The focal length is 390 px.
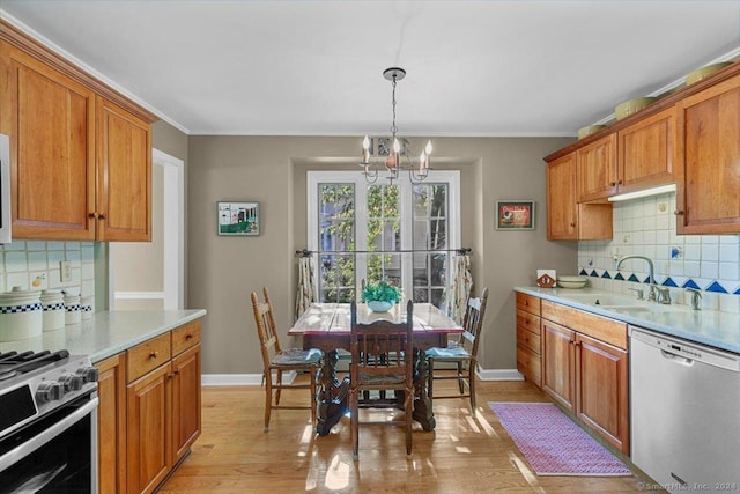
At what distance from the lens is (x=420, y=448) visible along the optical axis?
261 centimetres

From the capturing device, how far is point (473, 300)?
326 centimetres

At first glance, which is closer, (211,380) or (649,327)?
(649,327)

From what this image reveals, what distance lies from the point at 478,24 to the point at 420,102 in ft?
3.57

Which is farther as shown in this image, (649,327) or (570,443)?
(570,443)

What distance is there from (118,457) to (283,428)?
1360 millimetres

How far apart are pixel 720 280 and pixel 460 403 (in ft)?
6.62

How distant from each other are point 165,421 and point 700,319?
296 centimetres

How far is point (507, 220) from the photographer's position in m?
3.95

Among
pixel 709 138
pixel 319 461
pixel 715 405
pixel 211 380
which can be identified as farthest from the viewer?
pixel 211 380

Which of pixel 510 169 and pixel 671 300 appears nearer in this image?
pixel 671 300

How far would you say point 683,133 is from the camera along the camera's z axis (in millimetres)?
2211

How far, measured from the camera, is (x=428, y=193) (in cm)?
439

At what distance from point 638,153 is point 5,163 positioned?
3.45 metres

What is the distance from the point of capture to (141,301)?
13.8ft

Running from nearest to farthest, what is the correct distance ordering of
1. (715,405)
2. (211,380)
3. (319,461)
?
(715,405) < (319,461) < (211,380)

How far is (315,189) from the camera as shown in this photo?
14.3 feet

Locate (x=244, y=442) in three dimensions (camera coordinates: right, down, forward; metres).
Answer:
(-0.87, 1.35, 2.72)

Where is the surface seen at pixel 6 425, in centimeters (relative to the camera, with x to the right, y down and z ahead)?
(-106, 52, 114)

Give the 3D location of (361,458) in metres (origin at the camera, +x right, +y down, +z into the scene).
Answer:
(-0.05, 1.33, 2.48)

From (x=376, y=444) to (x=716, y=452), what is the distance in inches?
70.6

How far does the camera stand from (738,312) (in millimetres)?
2338

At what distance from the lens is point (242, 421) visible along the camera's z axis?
3.05 metres
